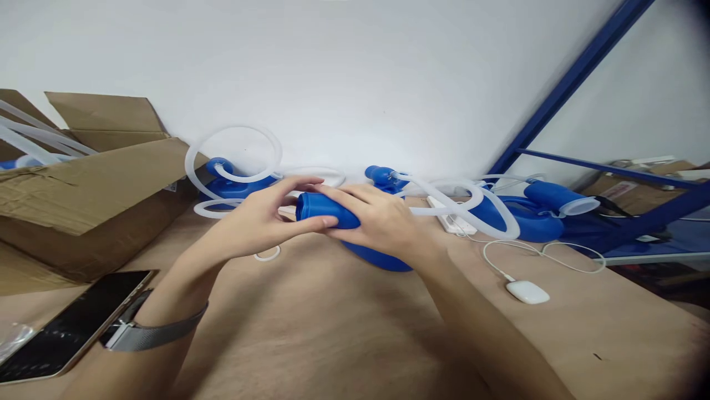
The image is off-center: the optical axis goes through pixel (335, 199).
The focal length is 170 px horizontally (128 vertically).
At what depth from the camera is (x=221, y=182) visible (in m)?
0.522

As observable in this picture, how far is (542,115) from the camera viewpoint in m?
0.525

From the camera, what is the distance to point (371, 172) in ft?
1.703

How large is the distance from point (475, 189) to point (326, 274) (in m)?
0.368

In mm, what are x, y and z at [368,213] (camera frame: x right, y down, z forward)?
(35, 20, 181)

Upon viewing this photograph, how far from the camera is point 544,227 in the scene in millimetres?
460

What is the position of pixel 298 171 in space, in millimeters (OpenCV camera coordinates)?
(-130, -124, 594)

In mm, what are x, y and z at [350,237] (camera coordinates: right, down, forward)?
(18, 62, 209)

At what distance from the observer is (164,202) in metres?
0.458

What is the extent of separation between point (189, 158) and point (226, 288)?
15.02 inches

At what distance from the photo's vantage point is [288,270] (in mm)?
359

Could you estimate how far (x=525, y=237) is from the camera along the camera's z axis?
48.7 cm

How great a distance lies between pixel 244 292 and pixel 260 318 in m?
0.063

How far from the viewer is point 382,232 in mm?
186

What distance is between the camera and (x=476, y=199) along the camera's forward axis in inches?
12.03
